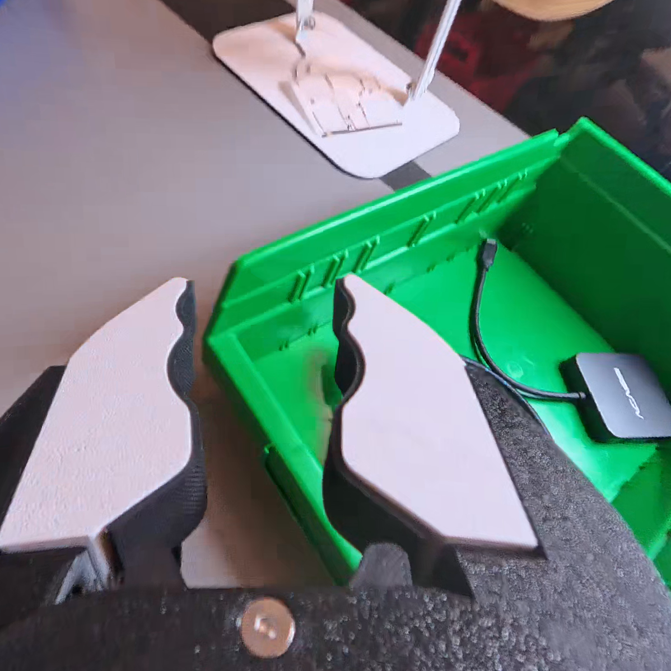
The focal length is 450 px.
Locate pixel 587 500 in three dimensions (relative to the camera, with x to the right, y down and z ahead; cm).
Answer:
(3.6, 2.4, 7.5)

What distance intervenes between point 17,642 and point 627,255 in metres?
0.385

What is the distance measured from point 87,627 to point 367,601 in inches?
1.23

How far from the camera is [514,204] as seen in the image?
0.362 metres

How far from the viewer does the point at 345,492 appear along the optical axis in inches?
2.92

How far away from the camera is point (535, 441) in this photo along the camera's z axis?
0.084 metres

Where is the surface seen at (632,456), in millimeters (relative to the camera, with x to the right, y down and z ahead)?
(186, 76, 333)

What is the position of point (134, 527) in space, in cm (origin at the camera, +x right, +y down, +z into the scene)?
(-3.0, 2.8, 6.3)

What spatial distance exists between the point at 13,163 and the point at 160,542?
13.50 inches

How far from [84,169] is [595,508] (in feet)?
1.173

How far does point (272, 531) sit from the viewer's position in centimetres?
24.0

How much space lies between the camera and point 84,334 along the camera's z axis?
25.2cm

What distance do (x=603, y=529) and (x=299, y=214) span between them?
1.025 ft

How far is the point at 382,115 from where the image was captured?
431mm

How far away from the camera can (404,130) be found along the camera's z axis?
1.429 ft

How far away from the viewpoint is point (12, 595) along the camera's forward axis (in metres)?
0.052

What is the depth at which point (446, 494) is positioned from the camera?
7.3 centimetres
